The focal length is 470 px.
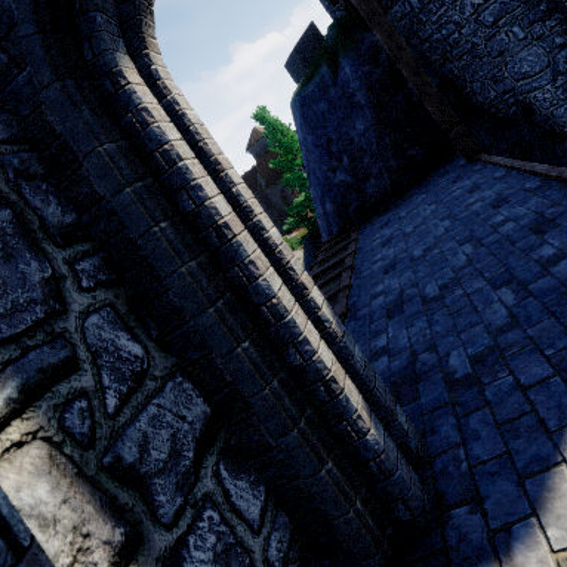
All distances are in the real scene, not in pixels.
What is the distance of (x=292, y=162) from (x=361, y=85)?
1248 cm

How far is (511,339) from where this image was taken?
3.12 m

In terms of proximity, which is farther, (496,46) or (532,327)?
(496,46)

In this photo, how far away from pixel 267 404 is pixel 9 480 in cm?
95

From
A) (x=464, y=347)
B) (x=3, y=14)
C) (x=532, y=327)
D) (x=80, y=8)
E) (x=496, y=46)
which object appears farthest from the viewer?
(x=496, y=46)

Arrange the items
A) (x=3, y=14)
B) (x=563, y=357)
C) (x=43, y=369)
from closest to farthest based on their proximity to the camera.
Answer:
1. (x=43, y=369)
2. (x=3, y=14)
3. (x=563, y=357)

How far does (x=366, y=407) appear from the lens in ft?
7.69

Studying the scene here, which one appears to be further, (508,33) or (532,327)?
(508,33)

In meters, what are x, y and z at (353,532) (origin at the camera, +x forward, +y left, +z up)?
(2.11, -0.27, -0.97)

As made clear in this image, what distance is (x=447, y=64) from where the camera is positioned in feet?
37.6

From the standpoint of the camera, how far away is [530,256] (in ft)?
13.0

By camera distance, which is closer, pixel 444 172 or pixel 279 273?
pixel 279 273

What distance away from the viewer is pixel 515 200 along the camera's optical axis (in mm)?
5460

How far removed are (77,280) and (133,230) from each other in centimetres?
36

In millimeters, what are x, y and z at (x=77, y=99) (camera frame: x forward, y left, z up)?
(1806, 850, 759)

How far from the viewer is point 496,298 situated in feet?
12.2

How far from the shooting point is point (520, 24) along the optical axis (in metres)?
9.68

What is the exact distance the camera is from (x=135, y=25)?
218 centimetres

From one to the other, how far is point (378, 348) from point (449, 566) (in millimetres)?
2269

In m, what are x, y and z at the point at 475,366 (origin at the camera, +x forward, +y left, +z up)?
(3.11, -1.17, -0.47)

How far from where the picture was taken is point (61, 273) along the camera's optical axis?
6.37ft

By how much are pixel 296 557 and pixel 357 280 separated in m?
4.58

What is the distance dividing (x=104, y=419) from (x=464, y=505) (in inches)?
61.5
